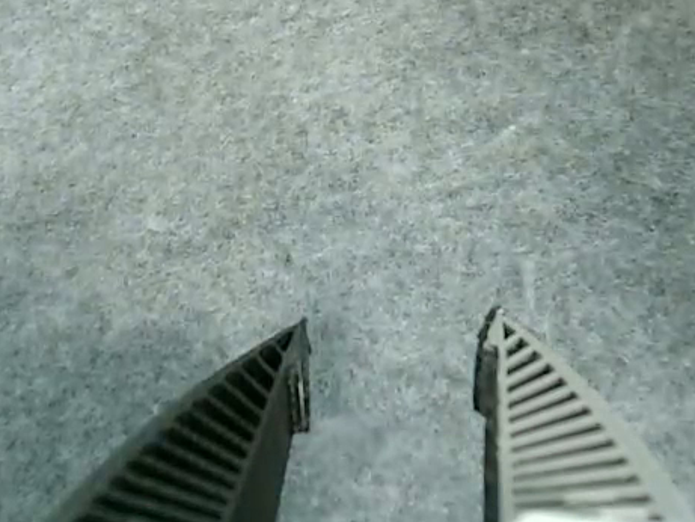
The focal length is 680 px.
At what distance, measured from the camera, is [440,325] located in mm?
178

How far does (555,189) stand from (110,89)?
0.15 m

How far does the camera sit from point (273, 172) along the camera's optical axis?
0.679 ft

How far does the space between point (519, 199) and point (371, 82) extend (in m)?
0.06

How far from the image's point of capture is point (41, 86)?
0.24 metres

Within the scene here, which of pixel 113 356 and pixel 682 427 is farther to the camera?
pixel 113 356

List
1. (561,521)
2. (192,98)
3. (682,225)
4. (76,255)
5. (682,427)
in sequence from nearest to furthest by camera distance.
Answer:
(561,521) → (682,427) → (682,225) → (76,255) → (192,98)

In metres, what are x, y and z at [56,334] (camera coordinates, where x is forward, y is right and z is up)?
(0.193, -0.082, -0.021)

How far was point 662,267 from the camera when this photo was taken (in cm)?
17.7

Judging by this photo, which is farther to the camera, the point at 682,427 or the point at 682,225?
the point at 682,225

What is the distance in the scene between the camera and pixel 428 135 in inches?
8.09

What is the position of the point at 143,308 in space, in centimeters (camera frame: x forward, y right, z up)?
(19.2, -5.7, -1.3)

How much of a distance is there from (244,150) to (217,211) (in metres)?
0.02

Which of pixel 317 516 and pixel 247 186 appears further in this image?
pixel 247 186

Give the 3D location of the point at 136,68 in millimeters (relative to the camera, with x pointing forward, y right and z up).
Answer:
(235, -73, 67)

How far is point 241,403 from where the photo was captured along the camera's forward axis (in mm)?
111

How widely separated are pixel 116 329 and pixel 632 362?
0.14m

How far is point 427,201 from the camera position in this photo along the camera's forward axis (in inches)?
7.68

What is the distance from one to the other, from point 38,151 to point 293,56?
0.295ft

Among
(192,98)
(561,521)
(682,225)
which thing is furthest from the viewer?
(192,98)

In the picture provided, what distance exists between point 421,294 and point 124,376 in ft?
0.27

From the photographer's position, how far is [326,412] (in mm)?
172

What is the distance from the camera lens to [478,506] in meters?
0.16
